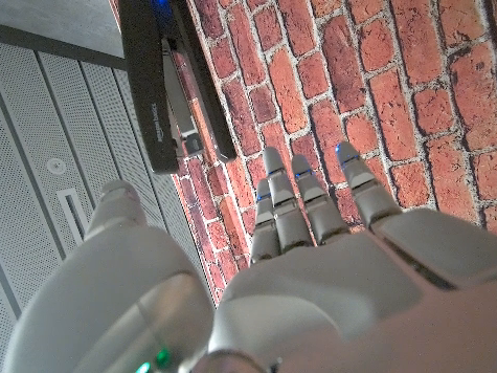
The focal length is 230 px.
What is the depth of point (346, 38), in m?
0.503
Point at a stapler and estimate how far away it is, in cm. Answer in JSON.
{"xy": [160, 40], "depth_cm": 17.0}
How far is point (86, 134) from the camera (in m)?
1.236
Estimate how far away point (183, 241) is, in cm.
163.2
